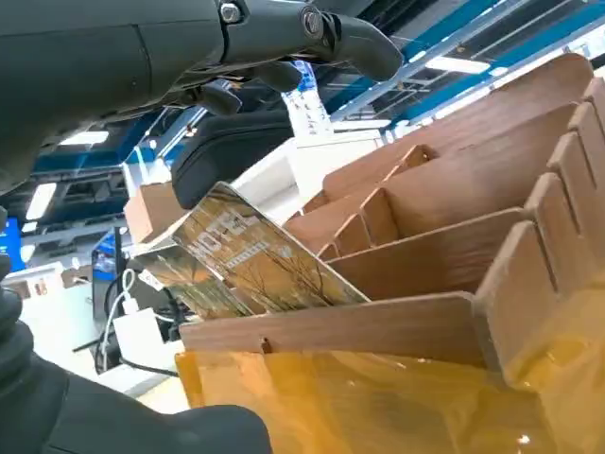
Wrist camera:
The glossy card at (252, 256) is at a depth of 0.14 m.
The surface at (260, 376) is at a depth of 0.18 m.
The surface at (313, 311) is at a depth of 0.14 m.
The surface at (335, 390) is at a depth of 0.14 m.
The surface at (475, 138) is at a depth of 0.23 m.
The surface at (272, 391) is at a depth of 0.17 m.
